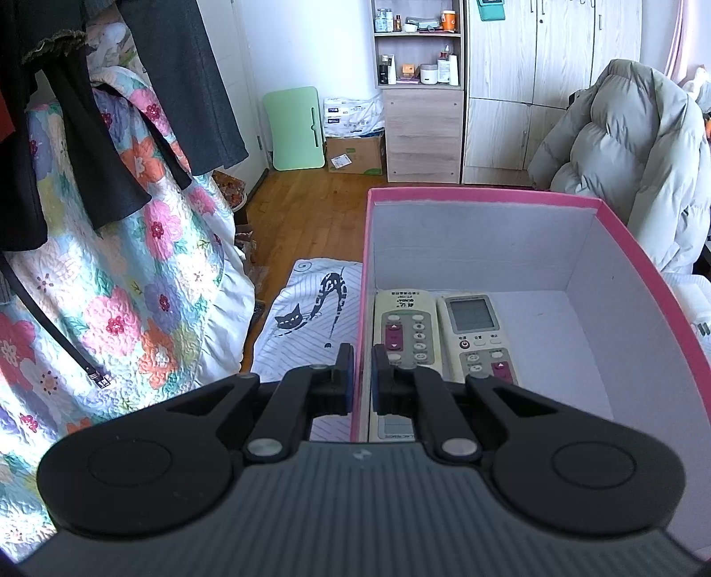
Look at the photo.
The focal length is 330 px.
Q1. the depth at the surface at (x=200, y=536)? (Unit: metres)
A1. I'd estimate 0.04 m.

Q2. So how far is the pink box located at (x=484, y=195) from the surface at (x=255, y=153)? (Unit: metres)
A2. Just about 2.11 m.

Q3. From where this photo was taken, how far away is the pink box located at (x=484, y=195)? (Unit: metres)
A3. 0.23 m.

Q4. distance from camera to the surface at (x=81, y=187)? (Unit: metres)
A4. Around 0.51 m.

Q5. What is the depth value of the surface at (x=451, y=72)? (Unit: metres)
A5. I'd estimate 1.52 m.

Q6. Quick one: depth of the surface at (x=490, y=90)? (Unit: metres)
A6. I'd estimate 1.48 m.

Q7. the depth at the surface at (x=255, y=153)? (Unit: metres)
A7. That's 2.05 m.

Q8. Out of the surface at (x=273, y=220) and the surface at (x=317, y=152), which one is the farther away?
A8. The surface at (x=317, y=152) is further.

